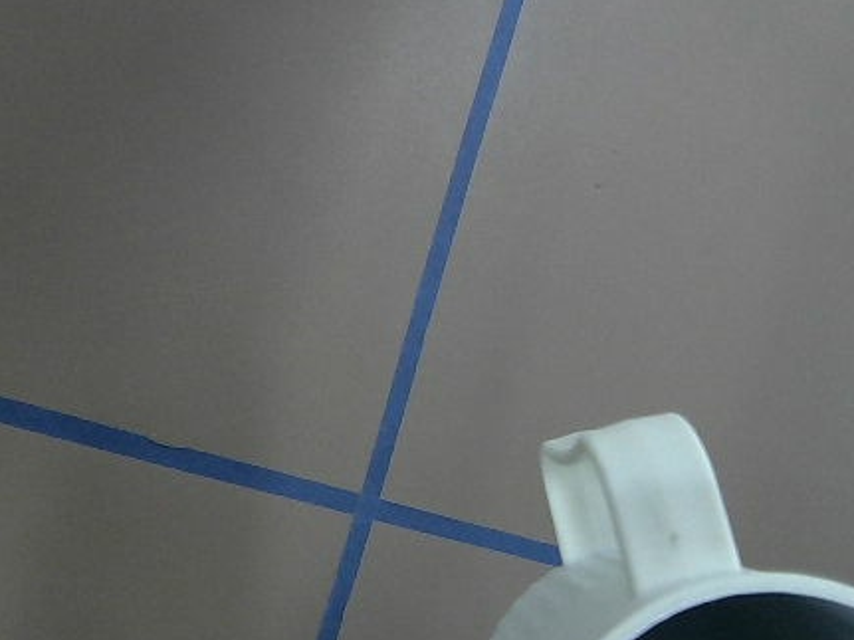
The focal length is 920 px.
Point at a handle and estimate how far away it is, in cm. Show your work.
Location: (633, 492)
Edges: (615, 425), (658, 587)
Apparent span = √((658 − 615)² + (587 − 425)²) = 168 px
Actual span ≈ 3.1 cm
Depth = focal length × actual span / apparent span = 920 × 3.1 / 168 = 17.0 cm
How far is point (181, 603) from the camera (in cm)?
38.6
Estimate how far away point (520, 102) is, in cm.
45.5
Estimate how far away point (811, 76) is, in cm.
53.5
